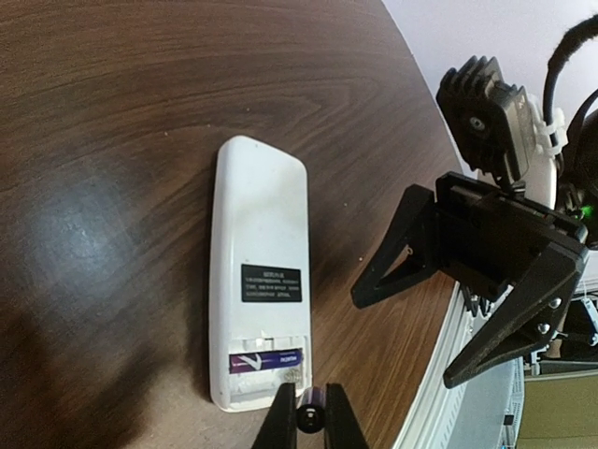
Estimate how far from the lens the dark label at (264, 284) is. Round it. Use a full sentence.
The camera sees the dark label at (264, 284) at a depth of 14 centimetres.
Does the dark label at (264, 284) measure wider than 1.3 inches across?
No.
